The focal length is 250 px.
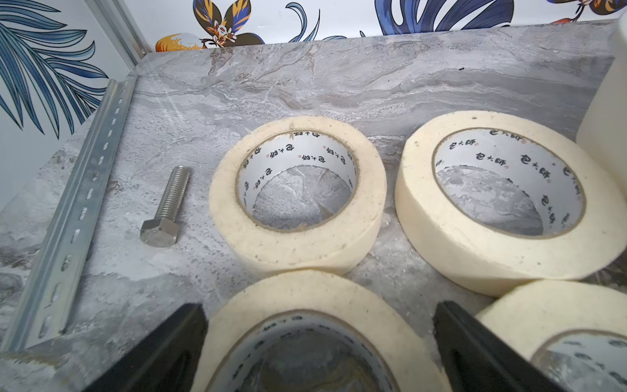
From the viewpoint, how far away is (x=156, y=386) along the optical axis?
0.287 ft

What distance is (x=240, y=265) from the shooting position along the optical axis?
6.76 inches

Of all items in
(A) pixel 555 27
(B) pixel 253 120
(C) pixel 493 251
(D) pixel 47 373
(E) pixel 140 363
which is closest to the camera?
(E) pixel 140 363

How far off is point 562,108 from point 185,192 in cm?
34.8

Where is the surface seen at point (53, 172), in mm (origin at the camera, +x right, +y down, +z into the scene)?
(-247, -21, 244)

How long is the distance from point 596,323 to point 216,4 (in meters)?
0.490

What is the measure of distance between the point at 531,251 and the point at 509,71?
0.800 ft

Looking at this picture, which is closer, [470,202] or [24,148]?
[470,202]

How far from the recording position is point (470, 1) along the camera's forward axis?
33.5 centimetres

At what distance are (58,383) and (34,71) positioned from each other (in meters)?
0.320

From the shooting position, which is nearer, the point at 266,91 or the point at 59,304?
the point at 59,304

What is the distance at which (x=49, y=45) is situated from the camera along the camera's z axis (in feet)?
0.966

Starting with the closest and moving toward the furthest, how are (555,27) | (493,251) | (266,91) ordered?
(493,251) < (266,91) < (555,27)

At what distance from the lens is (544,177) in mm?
161

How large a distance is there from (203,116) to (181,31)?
0.228m

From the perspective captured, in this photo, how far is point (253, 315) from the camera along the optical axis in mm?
120

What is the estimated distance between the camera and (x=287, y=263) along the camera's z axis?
0.132 m

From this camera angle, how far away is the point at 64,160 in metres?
0.253

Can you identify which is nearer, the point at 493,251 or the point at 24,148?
the point at 493,251

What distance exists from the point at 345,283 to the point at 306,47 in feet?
1.063

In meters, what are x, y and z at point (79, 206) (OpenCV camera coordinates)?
(-0.191, 0.007, 0.211)

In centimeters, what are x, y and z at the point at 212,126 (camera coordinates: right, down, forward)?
(-10.5, -6.8, 26.1)

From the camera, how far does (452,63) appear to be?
11.32 inches
